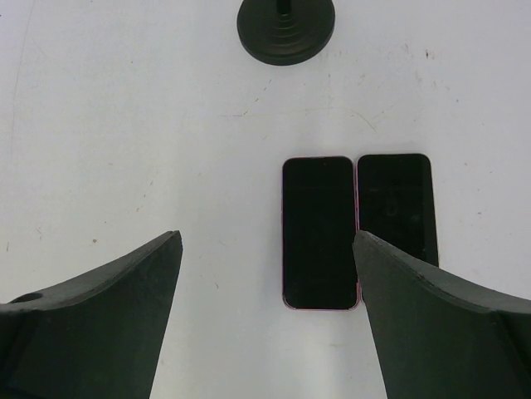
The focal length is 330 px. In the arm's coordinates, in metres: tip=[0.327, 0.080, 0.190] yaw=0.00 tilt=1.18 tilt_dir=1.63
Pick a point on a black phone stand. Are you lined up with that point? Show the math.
Black phone stand: pixel (283, 32)
Where the gripper would land if lowered vertically: (293, 269)
Offset right in the picture: about -0.004 m
Offset up in the picture: about 0.253 m
Picture right, in the arm's axes = (cos(yaw), sin(yaw)) = (cos(0.00), sin(0.00)) = (1.000, 0.000)
Picture up, in the arm's axes = (-sin(yaw), cos(yaw)) = (0.000, 1.000)
Move = offset right * picture right + offset up * picture up = -0.004 * (1.000, 0.000) + 0.253 * (0.000, 1.000) = (-0.004, 0.253) m
Target = tip + move = (0.327, 0.080) + (-0.004, 0.253) = (0.323, 0.333) m
Length of the move = sqrt((-0.004)^2 + 0.253^2) = 0.253 m
Lined up (within 0.02 m)? 0.253 >= 0.02, so no
